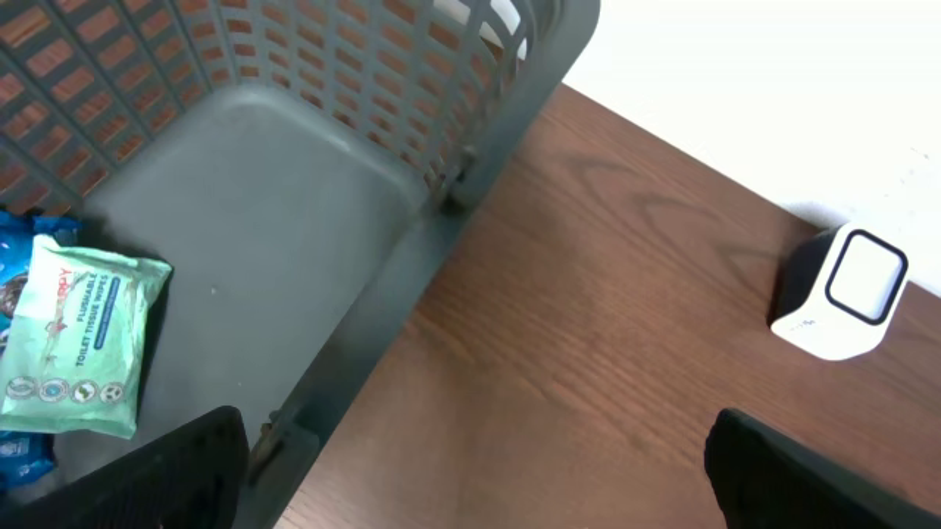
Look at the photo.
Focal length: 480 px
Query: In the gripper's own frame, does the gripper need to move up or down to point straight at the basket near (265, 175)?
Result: To aim directly at the basket near (265, 175), the end effector must shift, in its own frame, down.
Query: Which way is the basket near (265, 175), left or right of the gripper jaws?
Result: Easy: left.
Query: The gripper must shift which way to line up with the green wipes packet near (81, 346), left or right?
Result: Easy: left.
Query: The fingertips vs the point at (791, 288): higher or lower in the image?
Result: In the image, the fingertips appear lower than the point at (791, 288).
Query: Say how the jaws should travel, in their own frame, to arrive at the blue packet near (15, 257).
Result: The hand-frame displacement from the fingertips to the blue packet near (15, 257) is 30.0 cm to the left, 6.0 cm down and 20.9 cm forward.
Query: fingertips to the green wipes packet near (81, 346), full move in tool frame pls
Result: Move 25.5 cm to the left, 11.1 cm down and 18.2 cm forward.
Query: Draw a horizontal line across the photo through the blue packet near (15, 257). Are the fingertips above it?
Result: No.
